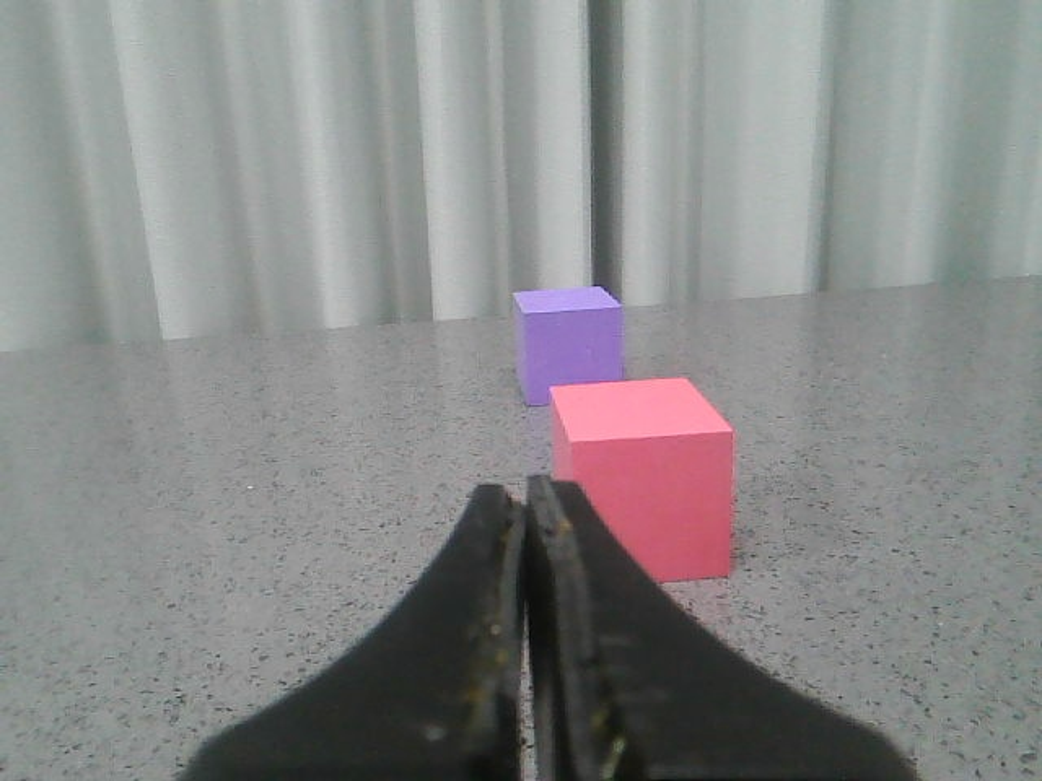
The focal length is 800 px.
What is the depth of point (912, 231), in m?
0.76
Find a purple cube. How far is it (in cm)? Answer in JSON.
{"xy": [565, 329], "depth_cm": 48.1}
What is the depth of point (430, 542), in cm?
34.1
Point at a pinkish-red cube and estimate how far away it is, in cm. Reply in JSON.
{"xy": [645, 446], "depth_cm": 28.7}
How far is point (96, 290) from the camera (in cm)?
70.7
